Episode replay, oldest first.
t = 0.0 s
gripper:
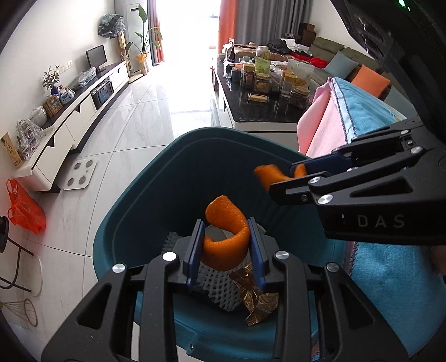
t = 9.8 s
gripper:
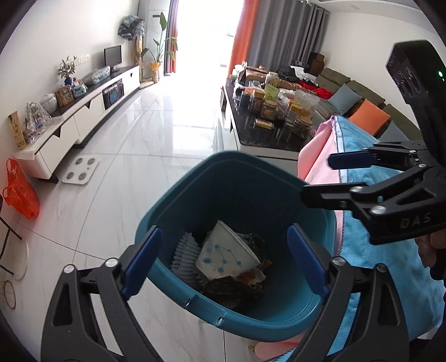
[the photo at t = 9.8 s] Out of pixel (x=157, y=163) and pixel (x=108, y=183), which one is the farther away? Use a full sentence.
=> Out of pixel (x=157, y=163) and pixel (x=108, y=183), the one further from the camera is pixel (x=157, y=163).
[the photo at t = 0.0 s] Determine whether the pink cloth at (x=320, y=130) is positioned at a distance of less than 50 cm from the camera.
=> Yes.
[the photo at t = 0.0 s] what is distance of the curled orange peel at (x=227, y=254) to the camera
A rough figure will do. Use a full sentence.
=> The estimated depth of the curled orange peel at (x=227, y=254) from the camera is 8 cm.
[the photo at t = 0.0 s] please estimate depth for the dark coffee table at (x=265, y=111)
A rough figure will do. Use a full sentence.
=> The distance between the camera and the dark coffee table at (x=265, y=111) comes out to 73 cm.
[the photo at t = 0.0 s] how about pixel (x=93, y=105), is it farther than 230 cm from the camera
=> No.
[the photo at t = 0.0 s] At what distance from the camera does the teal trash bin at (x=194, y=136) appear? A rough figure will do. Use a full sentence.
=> The scene depth at the teal trash bin at (x=194, y=136) is 18 cm.
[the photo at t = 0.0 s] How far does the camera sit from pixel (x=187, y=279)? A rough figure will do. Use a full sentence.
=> Seen from the camera, pixel (x=187, y=279) lies at a depth of 6 cm.
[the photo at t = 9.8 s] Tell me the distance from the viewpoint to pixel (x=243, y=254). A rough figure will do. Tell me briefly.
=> The distance between the lens and pixel (x=243, y=254) is 25 cm.
